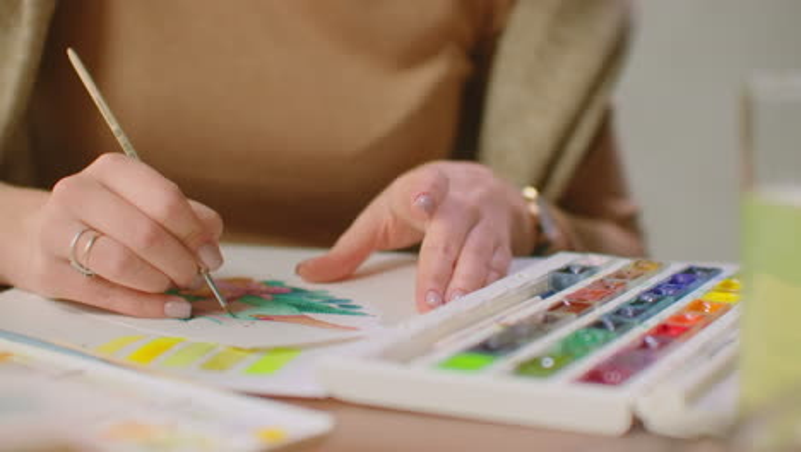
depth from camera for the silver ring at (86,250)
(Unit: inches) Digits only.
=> 24.8
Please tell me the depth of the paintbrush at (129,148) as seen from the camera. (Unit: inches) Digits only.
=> 25.5
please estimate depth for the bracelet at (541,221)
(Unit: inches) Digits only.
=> 32.6
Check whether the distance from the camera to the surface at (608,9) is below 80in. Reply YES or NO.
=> YES.
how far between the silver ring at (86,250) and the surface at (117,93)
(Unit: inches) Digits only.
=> 7.3
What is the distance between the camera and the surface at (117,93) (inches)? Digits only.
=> 31.3
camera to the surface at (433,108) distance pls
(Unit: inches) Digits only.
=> 35.2
